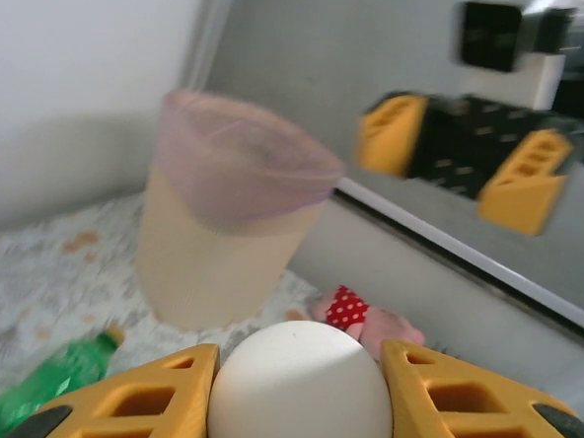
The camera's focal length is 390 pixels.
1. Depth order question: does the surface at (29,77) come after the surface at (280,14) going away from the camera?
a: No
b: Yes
a
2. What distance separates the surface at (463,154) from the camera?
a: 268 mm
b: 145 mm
a
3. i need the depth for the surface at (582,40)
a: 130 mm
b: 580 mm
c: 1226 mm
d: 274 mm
d
